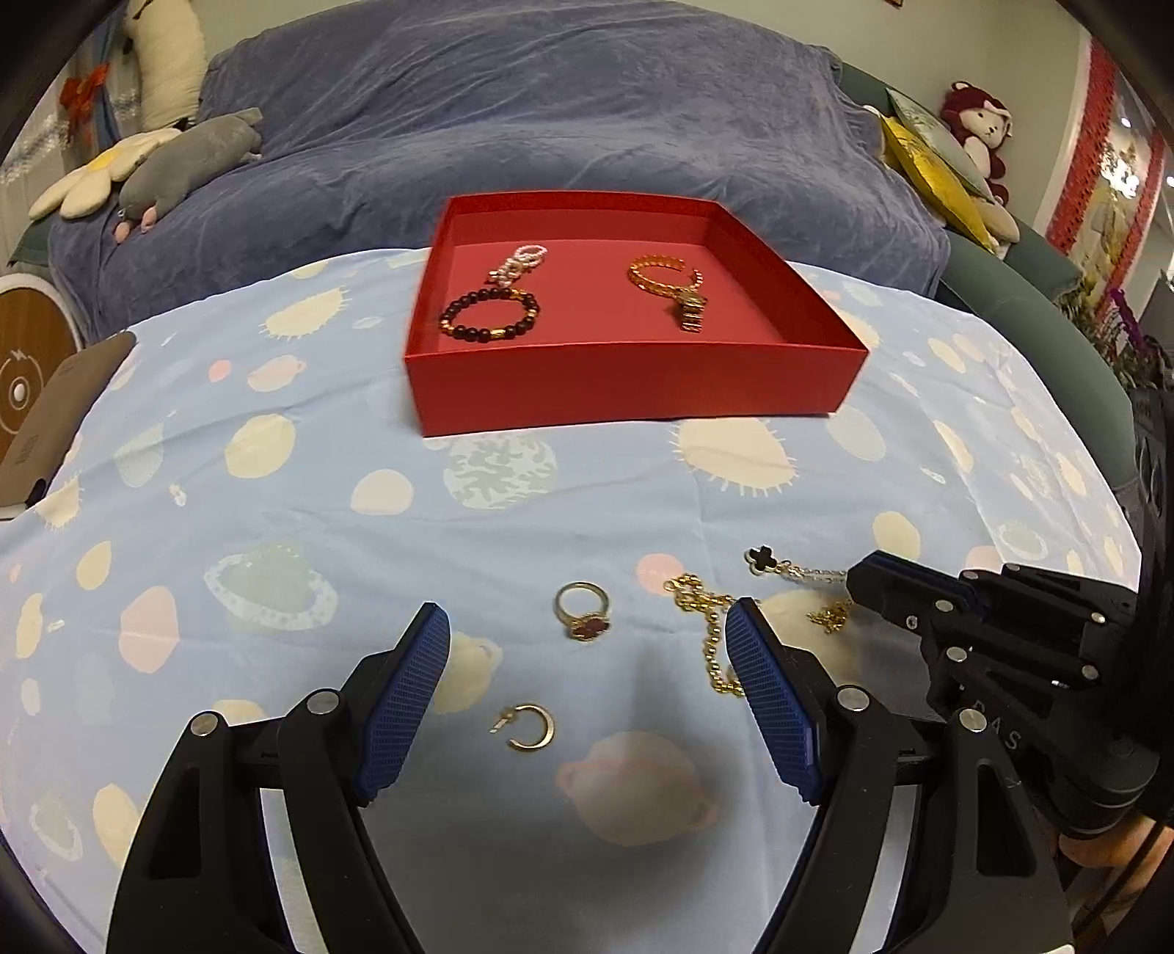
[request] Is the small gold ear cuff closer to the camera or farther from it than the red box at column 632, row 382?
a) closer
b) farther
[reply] a
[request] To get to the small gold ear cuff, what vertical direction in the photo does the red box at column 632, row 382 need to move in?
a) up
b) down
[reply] b
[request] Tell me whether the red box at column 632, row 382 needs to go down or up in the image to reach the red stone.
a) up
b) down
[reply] b
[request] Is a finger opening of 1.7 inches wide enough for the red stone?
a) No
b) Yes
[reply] b
